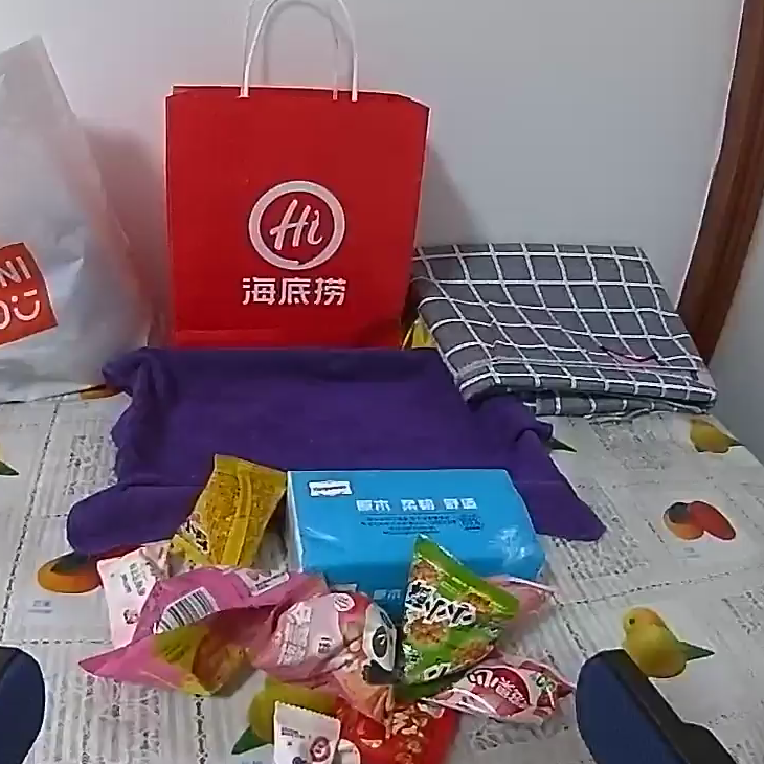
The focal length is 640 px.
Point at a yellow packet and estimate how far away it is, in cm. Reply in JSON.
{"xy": [223, 514], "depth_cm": 38.7}
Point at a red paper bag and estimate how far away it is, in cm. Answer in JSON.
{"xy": [296, 216], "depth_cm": 53.2}
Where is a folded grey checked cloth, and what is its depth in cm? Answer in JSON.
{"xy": [563, 320], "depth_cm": 65.6}
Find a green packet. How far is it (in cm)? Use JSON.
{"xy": [453, 619], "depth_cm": 32.8}
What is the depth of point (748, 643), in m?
0.382
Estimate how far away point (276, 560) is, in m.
0.432
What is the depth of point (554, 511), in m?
0.463
